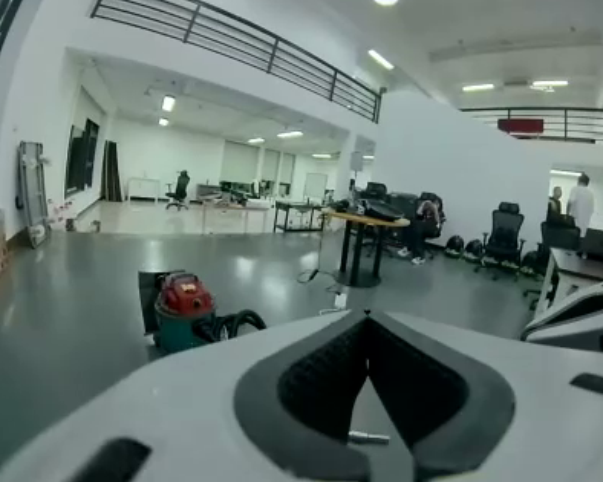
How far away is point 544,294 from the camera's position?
4.737 ft

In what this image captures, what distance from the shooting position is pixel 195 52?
2857 millimetres

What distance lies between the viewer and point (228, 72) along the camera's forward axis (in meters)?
3.221

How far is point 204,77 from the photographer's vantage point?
10.071 feet

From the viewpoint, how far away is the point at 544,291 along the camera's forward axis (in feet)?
4.726

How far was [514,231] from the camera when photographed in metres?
2.636
